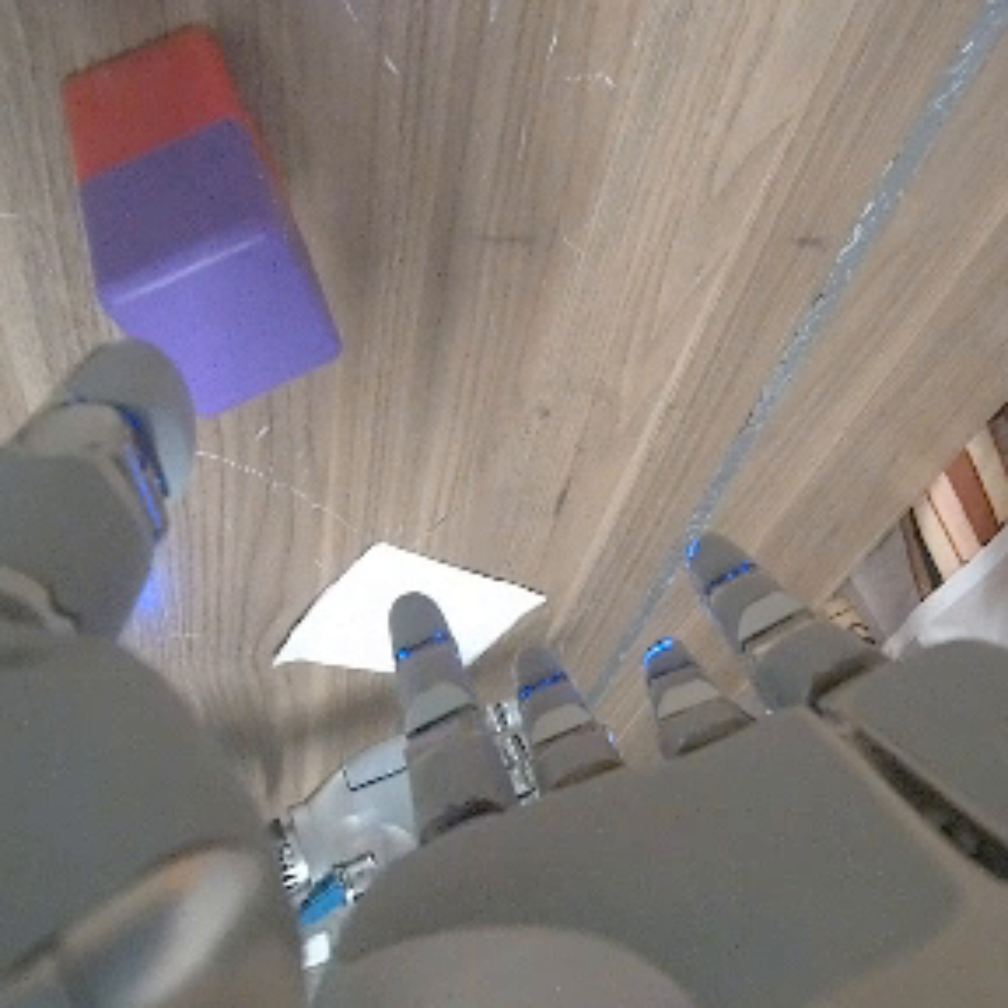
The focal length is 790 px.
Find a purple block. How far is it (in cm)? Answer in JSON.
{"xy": [211, 292], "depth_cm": 17.5}
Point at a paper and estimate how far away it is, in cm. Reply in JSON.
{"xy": [334, 638], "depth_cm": 46.5}
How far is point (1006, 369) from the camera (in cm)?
55.4
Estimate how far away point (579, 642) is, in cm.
61.4
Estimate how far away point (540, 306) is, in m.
0.33
